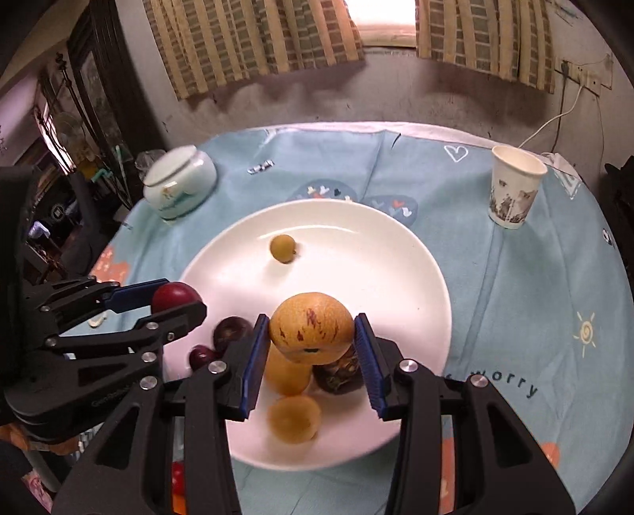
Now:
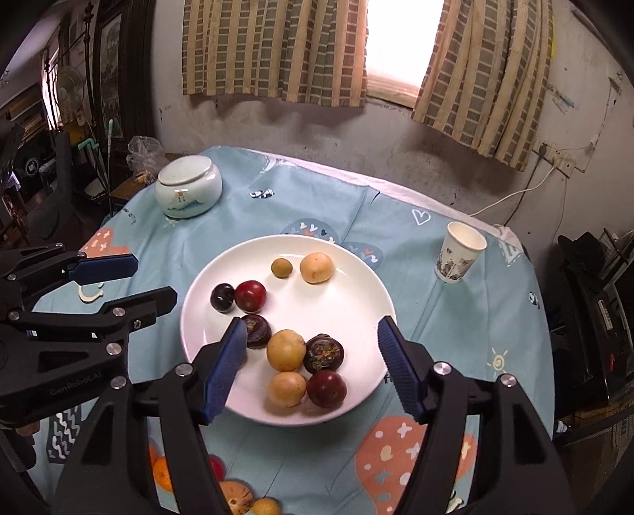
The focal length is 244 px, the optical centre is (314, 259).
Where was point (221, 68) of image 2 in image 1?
[205, 63]
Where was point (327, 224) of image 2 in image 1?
[340, 182]
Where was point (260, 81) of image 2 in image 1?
[247, 62]
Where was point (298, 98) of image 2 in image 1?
[290, 67]
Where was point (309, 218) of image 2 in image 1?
[317, 180]
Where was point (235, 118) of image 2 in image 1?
[238, 107]
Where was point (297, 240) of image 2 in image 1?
[301, 207]
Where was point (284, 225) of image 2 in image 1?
[288, 195]
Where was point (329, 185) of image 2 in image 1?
[338, 140]
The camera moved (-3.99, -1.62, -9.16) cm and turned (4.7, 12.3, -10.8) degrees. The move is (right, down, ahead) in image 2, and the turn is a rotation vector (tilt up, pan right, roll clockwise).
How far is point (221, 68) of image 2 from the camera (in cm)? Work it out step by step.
Match in image 1: (205, 63)
Lens distortion: too large to triangulate
Estimated depth ≈ 75.5 cm
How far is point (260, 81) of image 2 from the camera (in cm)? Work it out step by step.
Match in image 1: (247, 62)
Lens distortion: too large to triangulate
Estimated depth ≈ 73.9 cm
